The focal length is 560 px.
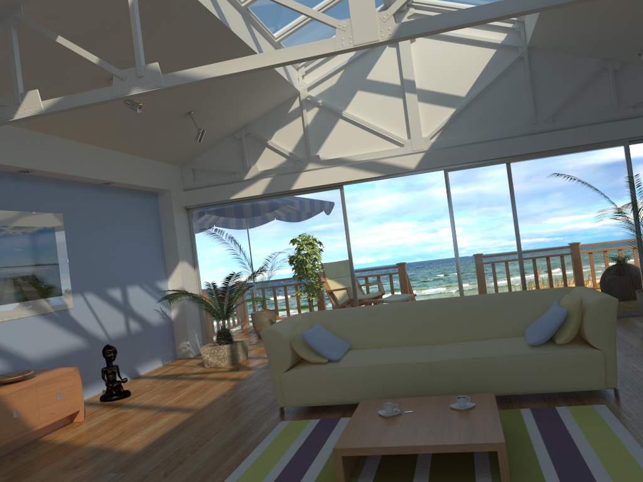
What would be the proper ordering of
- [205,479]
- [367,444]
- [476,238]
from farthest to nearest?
1. [476,238]
2. [205,479]
3. [367,444]

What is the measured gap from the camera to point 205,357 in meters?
6.37

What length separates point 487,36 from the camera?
263 inches

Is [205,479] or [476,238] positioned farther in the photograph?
[476,238]

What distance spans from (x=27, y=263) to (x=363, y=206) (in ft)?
30.7

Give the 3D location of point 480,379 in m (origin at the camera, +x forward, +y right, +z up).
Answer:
(3.68, 1.05, -0.92)

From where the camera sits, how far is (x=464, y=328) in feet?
14.2

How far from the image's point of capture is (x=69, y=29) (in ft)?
13.1

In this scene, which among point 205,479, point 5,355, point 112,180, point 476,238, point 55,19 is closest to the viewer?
point 205,479

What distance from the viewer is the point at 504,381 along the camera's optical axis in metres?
3.65

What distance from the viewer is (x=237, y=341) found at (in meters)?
6.62

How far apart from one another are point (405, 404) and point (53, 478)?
85.5 inches

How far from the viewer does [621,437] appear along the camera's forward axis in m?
2.87

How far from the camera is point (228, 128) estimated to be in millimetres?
7184

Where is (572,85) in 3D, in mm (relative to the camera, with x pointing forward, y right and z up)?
(6467, 2921, 1812)

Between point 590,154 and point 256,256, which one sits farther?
point 256,256

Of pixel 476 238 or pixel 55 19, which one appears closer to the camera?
pixel 55 19

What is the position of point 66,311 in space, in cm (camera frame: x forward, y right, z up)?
(539, -247, -68)

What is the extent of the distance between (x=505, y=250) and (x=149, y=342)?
173 inches

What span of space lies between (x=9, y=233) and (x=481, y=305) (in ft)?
13.2

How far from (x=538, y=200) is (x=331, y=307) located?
2839 millimetres

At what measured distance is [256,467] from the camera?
3.10 m

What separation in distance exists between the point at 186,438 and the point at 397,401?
152cm
